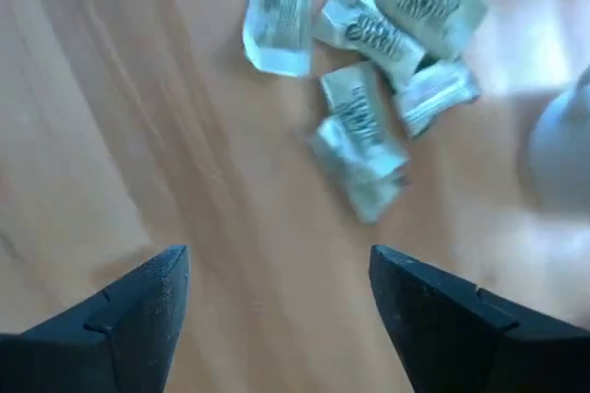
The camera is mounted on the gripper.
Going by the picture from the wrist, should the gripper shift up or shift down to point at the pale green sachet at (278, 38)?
up
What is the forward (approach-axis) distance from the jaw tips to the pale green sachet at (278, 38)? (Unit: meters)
around 0.089 m
